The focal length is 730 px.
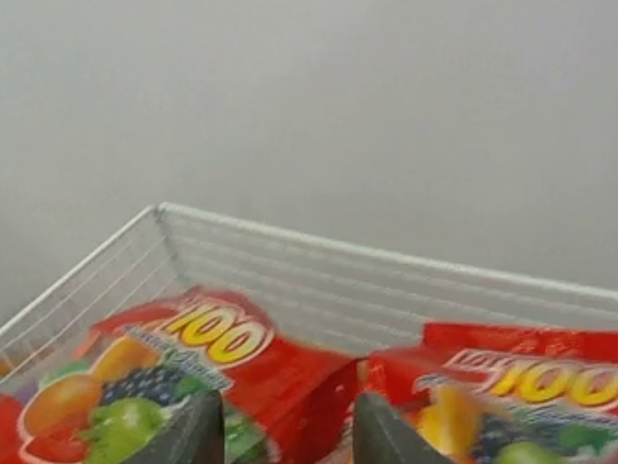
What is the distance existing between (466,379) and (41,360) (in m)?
0.199

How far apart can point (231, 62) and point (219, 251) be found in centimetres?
12.0

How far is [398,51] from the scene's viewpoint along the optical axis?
399 mm

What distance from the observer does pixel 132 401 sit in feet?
0.933

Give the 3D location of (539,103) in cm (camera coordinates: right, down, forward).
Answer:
(11.8, -6.6, 38.5)

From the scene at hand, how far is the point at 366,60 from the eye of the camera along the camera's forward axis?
41.0 cm

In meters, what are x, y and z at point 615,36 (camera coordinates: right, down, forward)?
(0.142, -0.090, 0.352)

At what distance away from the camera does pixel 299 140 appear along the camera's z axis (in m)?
0.458

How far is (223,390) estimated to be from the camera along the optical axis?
281 millimetres

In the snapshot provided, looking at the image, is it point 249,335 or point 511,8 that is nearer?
point 249,335

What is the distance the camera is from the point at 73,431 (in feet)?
0.910

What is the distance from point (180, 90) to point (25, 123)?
148mm

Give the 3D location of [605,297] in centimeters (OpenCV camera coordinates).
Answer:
(11.5, 2.6, 28.3)

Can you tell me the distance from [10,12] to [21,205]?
0.570 ft

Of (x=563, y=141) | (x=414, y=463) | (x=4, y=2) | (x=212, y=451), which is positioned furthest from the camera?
(x=4, y=2)

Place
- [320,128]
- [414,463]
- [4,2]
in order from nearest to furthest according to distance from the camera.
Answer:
[414,463], [320,128], [4,2]

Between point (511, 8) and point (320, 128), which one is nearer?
point (511, 8)

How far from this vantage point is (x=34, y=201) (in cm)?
59.3

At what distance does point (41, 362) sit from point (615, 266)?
32.0 centimetres

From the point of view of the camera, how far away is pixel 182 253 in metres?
0.423

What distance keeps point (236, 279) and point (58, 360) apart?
0.119 metres

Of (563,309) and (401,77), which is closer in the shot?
(563,309)

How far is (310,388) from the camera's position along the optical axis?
0.282m
